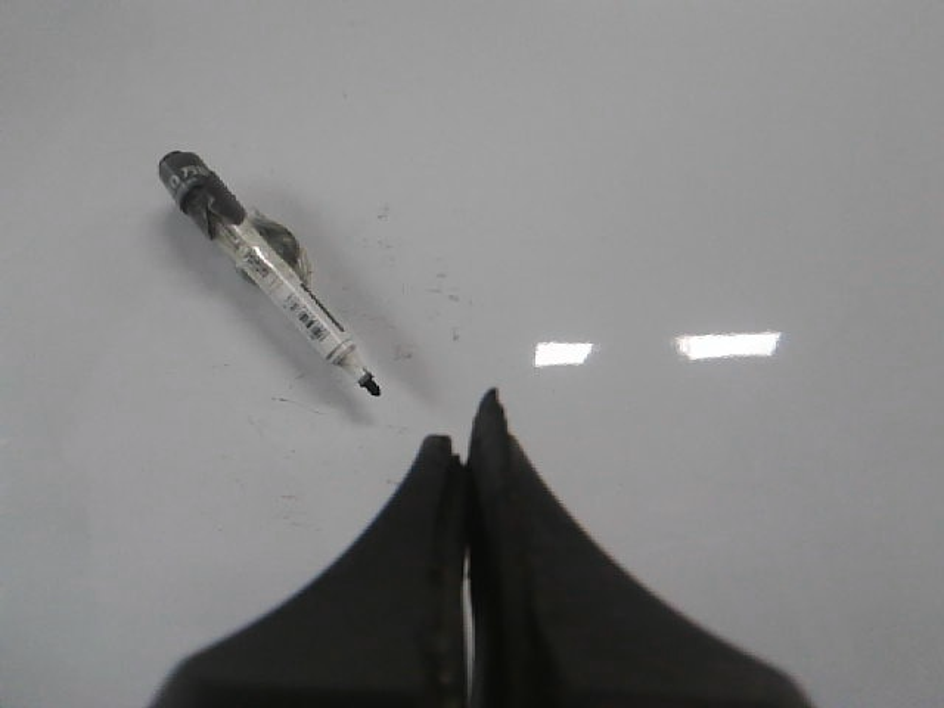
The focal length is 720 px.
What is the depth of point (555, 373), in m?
0.330
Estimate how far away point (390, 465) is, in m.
0.326
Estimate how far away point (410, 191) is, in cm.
34.0
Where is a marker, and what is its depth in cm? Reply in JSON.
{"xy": [263, 250], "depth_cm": 31.3}
